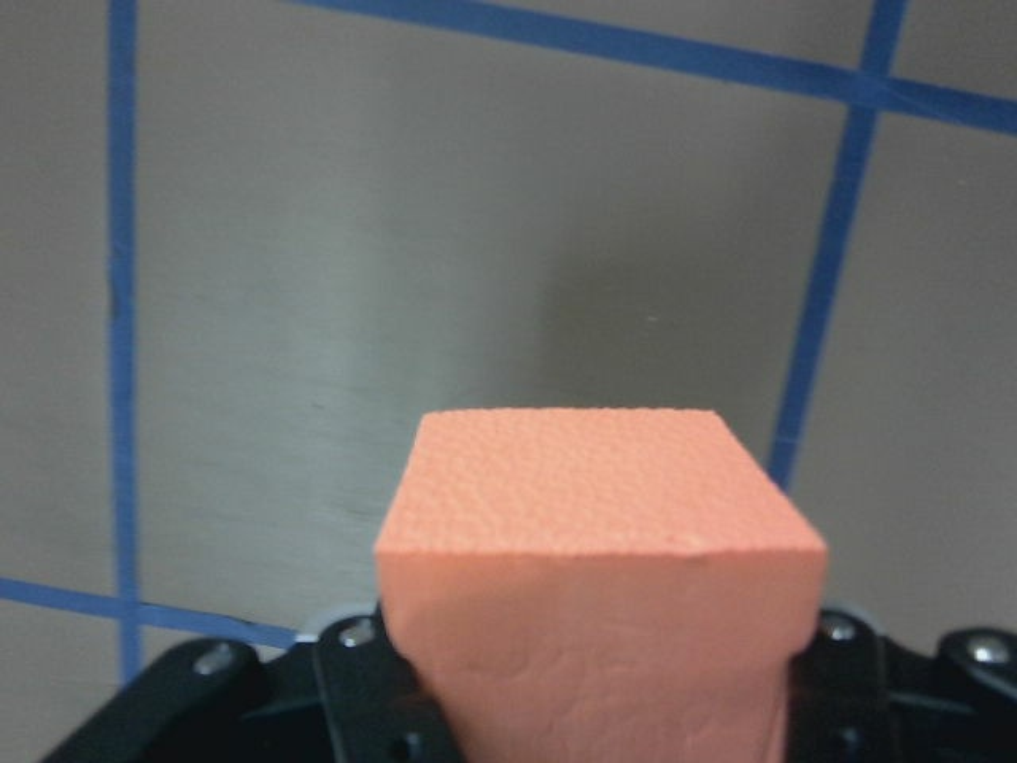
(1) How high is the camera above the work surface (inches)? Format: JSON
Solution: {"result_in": 10.0}
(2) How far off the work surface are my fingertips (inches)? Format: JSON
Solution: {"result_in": 4.3}
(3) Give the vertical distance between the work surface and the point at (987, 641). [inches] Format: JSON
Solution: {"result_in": 6.3}
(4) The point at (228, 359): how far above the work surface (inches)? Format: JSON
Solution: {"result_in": 0.0}
